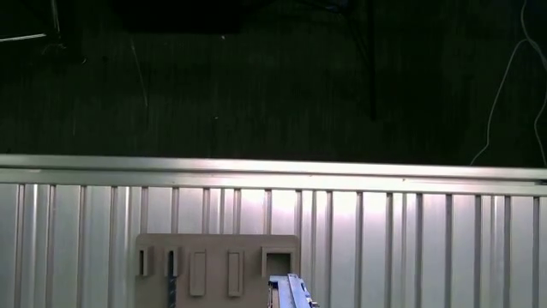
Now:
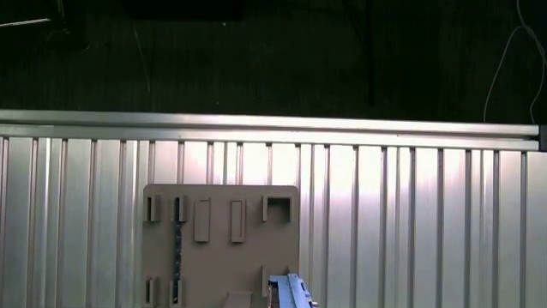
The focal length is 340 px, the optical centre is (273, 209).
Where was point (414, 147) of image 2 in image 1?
[421, 193]
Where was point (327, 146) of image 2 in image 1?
[330, 192]
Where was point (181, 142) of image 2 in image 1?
[175, 188]
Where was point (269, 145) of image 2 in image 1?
[268, 191]
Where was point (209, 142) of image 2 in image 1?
[205, 188]
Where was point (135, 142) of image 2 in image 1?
[126, 188]
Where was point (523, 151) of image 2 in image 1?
[535, 196]
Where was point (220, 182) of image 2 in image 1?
[217, 231]
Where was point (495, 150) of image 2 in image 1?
[507, 195]
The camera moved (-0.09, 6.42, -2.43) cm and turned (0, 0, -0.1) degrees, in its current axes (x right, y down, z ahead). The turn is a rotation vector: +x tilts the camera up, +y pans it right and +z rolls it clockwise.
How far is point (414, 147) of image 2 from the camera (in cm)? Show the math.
In image 1: (421, 193)
Lens distortion: small
Without the rotation = (421, 193) rotated by (0, 0, 0.1) degrees = (421, 193)
Shift in y = 193 - 147 = 46 px
Pixels from centre = 193 - 209 = -16 px
Depth = (focal length · move down - pixels from centre · move ahead) / shift = (340 · 6.42 - (-16) · (-2.43)) / 46 = (2182.8 - 38.88) / 46 = 2143.92 / 46 = 46.6 cm
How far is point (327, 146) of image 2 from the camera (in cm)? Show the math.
In image 1: (330, 192)
Lens distortion: small
Without the rotation = (330, 192) rotated by (0, 0, 0.1) degrees = (330, 192)
Shift in y = 192 - 146 = 46 px
Pixels from centre = 192 - 209 = -17 px
Depth = (focal length · move down - pixels from centre · move ahead) / shift = (340 · 6.42 - (-17) · (-2.43)) / 46 = (2182.8 - 41.31) / 46 = 2141.49 / 46 = 46.6 cm
